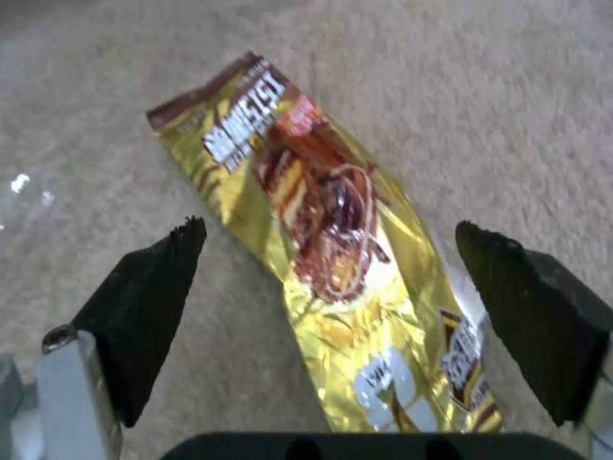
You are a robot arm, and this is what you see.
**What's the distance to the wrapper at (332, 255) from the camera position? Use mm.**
Approx. 112 mm.

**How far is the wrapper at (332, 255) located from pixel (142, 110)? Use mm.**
Approx. 141 mm.

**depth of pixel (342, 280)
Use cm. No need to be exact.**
Approx. 11 cm.

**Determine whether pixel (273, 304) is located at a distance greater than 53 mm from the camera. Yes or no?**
Yes.

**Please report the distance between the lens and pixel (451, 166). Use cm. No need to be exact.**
Approx. 15 cm.

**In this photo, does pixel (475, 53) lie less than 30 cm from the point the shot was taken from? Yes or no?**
Yes.

